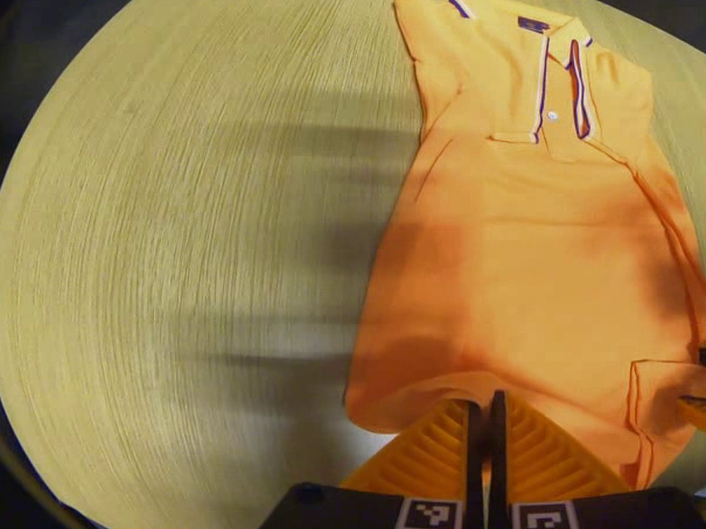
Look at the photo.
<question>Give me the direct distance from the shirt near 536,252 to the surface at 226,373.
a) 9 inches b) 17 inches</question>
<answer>a</answer>
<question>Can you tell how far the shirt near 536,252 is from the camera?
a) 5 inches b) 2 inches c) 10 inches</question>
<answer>c</answer>
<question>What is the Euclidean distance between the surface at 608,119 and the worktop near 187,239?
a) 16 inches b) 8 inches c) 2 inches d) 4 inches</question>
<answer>a</answer>
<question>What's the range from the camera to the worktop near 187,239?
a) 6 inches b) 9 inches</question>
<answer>b</answer>
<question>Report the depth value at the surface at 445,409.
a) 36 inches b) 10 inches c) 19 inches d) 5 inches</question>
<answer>d</answer>
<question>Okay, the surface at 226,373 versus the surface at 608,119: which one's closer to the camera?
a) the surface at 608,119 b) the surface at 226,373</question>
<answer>b</answer>
